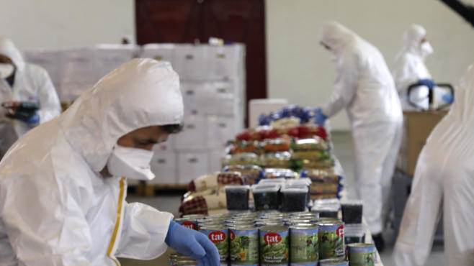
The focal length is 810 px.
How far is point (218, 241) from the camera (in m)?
3.135
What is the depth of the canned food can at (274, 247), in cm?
308.8
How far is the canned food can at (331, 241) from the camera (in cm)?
320.7
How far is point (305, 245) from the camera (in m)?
3.092
